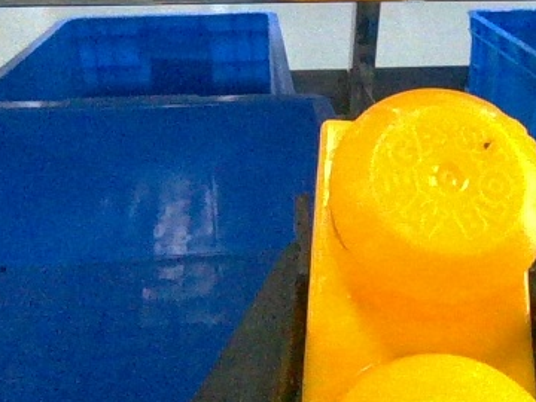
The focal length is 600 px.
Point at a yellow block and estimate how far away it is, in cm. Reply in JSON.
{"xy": [434, 212], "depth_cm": 6.9}
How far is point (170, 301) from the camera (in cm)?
54.6
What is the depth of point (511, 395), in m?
0.07
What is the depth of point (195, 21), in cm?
95.0
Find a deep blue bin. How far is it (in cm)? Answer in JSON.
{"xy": [152, 55], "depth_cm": 96.4}
